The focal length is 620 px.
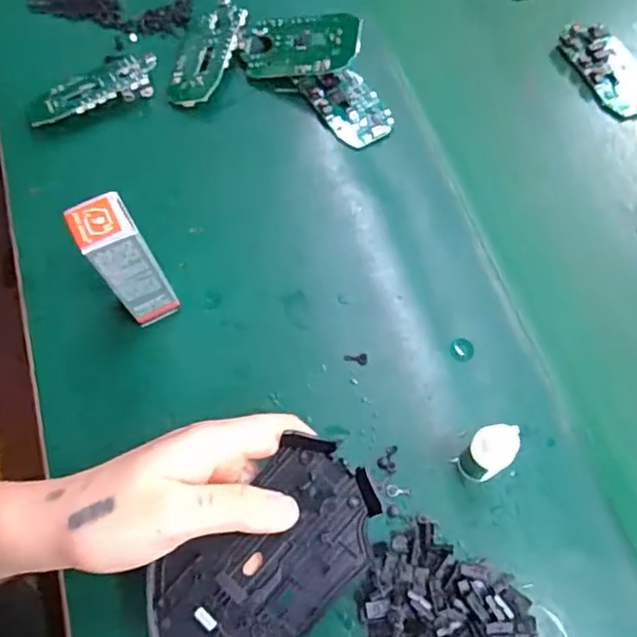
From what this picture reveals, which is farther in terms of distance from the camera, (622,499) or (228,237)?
(228,237)

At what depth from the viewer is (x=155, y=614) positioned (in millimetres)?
273

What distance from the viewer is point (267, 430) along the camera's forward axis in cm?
29.2

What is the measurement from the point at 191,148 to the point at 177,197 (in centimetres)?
4.7

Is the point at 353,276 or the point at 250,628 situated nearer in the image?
the point at 250,628

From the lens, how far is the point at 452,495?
13.51 inches

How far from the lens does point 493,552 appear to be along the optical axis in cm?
32.9

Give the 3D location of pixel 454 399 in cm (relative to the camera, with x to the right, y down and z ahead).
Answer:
(8.1, 4.9, 36.5)

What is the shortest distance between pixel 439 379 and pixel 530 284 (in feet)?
0.320

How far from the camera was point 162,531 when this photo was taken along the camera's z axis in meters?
0.255

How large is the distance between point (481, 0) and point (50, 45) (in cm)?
35.9

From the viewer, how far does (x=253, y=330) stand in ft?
1.293

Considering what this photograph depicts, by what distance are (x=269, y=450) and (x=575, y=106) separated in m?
0.372

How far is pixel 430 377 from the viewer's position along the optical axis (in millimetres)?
372

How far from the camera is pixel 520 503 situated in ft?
1.120

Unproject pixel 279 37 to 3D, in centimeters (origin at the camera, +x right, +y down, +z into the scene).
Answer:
(-2.9, -21.1, 47.2)

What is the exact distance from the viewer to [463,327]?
389 mm

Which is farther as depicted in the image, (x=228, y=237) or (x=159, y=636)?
(x=228, y=237)

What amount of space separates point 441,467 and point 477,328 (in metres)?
0.092

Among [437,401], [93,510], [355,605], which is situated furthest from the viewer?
[437,401]

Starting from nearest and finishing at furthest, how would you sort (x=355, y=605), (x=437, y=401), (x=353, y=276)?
(x=355, y=605), (x=437, y=401), (x=353, y=276)

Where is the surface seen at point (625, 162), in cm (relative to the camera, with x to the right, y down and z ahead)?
(22.8, -11.5, 45.3)

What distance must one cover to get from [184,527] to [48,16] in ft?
1.498
